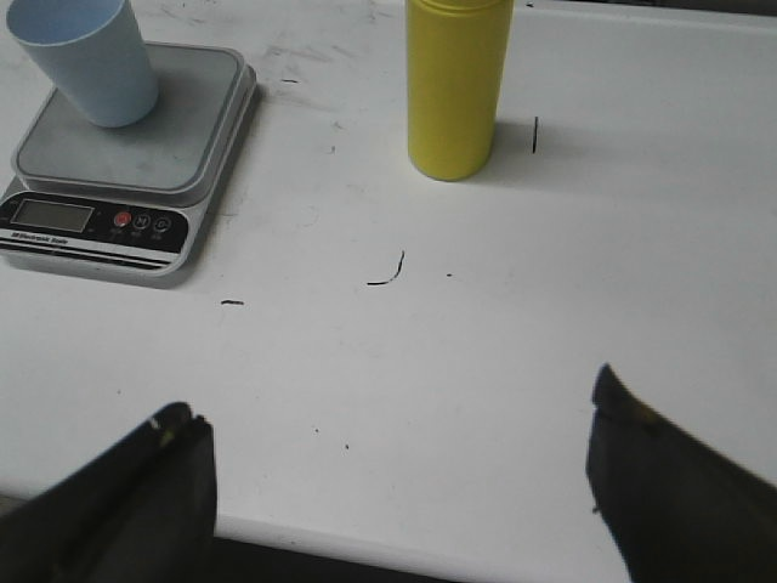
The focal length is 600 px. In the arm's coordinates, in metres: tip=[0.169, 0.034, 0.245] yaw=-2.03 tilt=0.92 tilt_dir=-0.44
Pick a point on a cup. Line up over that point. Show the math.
Cup: pixel (85, 43)
Going straight down, the gripper lands at: (419, 577)
Offset right in the picture: about -0.187 m
Offset up in the picture: about 0.283 m
Picture right, in the arm's axes = (cos(yaw), sin(yaw)) = (cos(-2.03), sin(-2.03)) = (-0.443, -0.896)
Picture up, in the arm's axes = (-sin(yaw), cos(yaw)) = (0.896, -0.443)
Move = offset right * picture right + offset up * picture up = -0.187 * (-0.443, -0.896) + 0.283 * (0.896, -0.443) = (0.336, 0.042) m
Goal = tip + move = (0.169, 0.034) + (0.336, 0.042) = (0.505, 0.076) m
Distance to move = sqrt(0.336^2 + 0.042^2) = 0.339 m
Lined up to begin with (within 0.02 m)? 0.339 >= 0.02, so no
